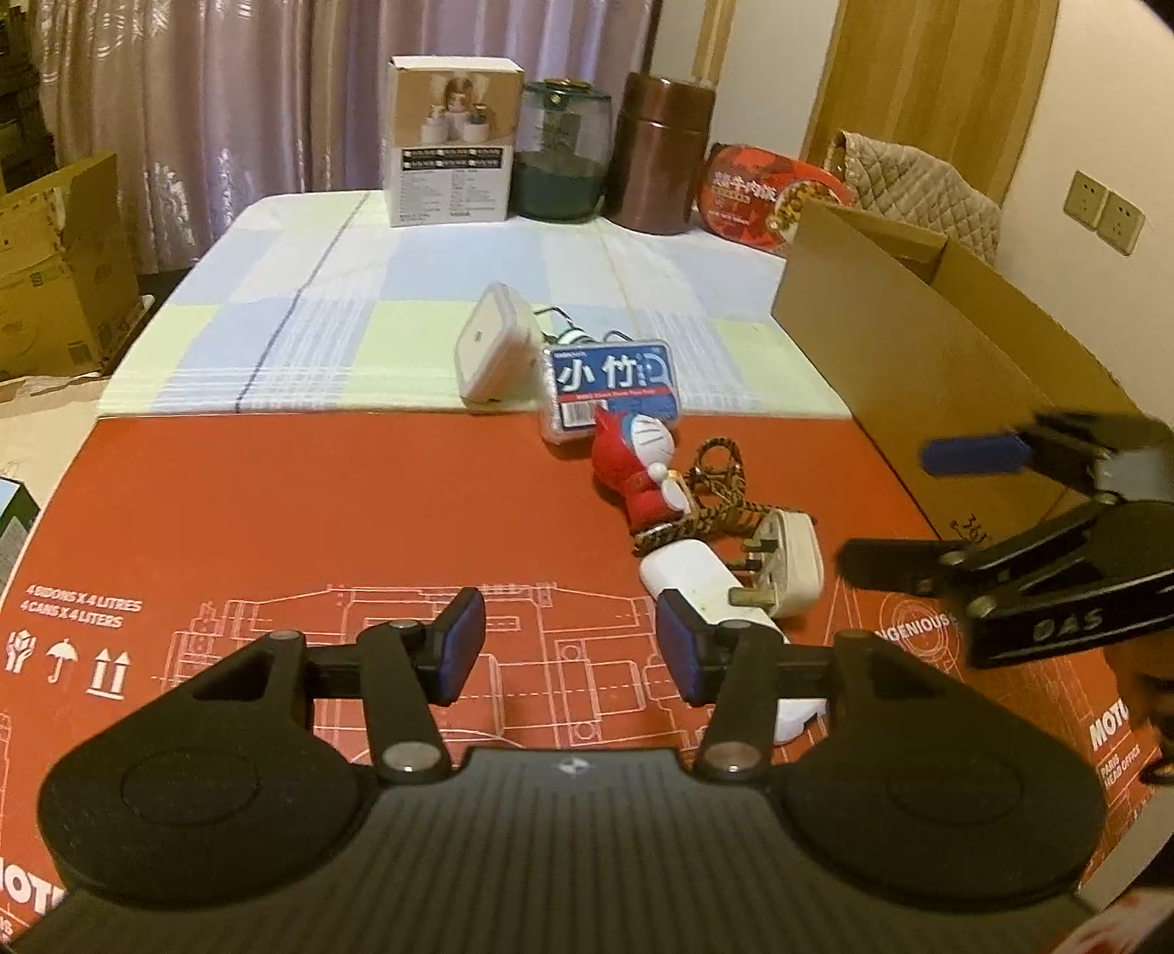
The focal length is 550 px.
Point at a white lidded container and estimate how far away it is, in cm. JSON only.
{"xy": [496, 349], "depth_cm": 31.3}
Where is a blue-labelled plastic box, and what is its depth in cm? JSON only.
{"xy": [613, 390], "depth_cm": 31.9}
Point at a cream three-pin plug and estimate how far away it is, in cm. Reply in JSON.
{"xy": [786, 566], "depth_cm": 23.5}
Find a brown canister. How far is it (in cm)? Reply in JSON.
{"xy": [661, 155], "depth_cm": 54.8}
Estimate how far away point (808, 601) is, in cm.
23.2
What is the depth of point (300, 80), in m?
1.00
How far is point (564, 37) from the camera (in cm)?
106.7
